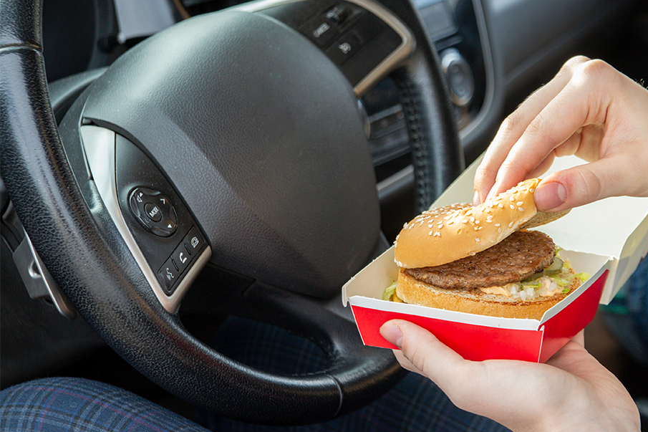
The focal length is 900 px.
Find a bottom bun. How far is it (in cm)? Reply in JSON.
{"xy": [472, 300], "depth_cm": 53.2}
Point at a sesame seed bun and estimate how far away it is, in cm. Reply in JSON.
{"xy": [467, 228], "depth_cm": 50.9}
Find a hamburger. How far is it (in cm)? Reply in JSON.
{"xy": [484, 258], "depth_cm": 54.9}
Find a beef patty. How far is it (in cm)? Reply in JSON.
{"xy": [493, 264], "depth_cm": 54.4}
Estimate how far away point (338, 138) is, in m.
0.589
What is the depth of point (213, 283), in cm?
56.9
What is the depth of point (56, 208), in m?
0.452
